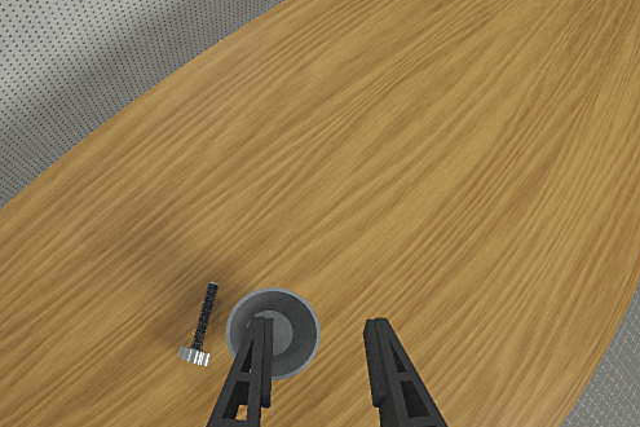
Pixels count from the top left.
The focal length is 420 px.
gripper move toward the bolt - 8.7 cm to the left, 21.8 cm down and 16.2 cm forward
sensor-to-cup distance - 37.1 cm
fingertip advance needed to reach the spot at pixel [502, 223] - 27.7 cm
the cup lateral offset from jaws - 0.9 cm to the left
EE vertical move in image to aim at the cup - down
